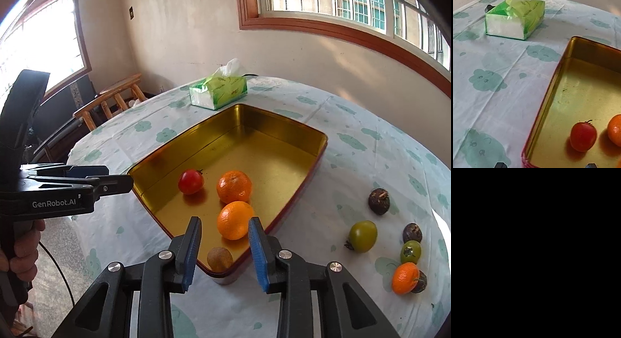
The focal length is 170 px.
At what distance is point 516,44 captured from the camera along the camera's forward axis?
0.35 meters

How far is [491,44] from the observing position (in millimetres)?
344

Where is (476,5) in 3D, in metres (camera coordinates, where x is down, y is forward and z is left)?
(-0.278, 0.528, 0.202)

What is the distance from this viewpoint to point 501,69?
0.945 feet

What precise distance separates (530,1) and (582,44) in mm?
176

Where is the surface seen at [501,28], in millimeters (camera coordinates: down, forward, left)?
(-120, 353, 76)

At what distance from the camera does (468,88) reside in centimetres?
25.2

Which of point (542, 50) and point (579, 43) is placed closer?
point (579, 43)

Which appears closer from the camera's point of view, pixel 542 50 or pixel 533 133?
pixel 533 133

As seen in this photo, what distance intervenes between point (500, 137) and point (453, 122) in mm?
69

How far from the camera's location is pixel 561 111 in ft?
0.76

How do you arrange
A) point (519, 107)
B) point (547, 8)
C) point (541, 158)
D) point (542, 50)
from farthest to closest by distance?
1. point (547, 8)
2. point (542, 50)
3. point (519, 107)
4. point (541, 158)

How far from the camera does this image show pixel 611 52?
0.28 m

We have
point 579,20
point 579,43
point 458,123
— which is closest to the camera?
point 458,123

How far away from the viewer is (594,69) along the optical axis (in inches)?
12.08

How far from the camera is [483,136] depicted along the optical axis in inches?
7.78

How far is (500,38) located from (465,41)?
0.252 feet

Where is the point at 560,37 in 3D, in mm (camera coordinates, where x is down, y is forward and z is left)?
(-107, 383, -51)

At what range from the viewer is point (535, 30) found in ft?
1.30

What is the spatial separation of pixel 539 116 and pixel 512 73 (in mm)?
131

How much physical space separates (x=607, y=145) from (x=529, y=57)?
201 millimetres

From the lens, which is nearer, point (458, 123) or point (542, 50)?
point (458, 123)

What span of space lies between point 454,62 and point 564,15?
1.117ft
